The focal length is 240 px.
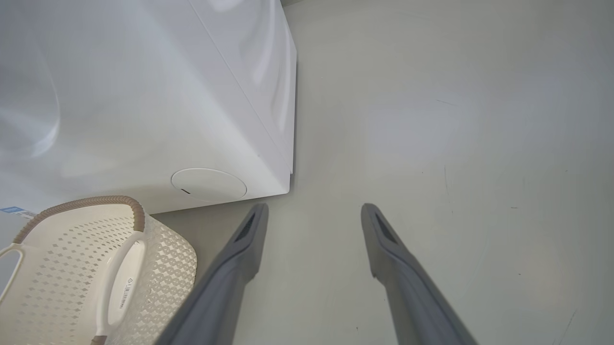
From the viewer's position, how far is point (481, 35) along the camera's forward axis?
44.7cm

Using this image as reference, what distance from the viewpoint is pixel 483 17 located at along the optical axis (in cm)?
47.0

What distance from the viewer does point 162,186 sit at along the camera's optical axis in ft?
1.136

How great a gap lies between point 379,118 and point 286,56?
0.750 feet

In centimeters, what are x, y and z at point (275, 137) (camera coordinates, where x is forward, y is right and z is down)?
(34.3, -4.6, -5.0)

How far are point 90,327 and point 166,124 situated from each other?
0.421 metres

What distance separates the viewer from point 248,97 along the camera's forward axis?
10.84 inches

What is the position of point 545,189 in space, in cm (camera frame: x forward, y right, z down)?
(28.4, 29.8, 2.3)

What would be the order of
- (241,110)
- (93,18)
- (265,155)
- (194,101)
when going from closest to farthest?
1. (93,18)
2. (194,101)
3. (241,110)
4. (265,155)

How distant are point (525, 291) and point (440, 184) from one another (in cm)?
14.8

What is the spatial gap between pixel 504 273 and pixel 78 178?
1.832 feet

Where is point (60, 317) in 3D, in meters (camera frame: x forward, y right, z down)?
(0.371, -0.420, 0.249)

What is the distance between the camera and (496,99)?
14.46 inches

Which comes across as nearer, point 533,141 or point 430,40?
point 533,141

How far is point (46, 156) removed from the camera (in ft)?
0.912

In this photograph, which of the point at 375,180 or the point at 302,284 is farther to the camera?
the point at 375,180

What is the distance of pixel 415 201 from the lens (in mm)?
327

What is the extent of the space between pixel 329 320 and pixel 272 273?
9.9 cm

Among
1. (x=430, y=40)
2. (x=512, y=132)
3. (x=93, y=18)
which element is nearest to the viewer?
(x=93, y=18)

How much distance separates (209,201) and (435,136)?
1.253 feet

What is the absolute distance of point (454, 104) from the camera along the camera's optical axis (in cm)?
38.6

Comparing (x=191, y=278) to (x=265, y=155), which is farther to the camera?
(x=191, y=278)

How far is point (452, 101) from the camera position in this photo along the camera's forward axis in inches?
15.35
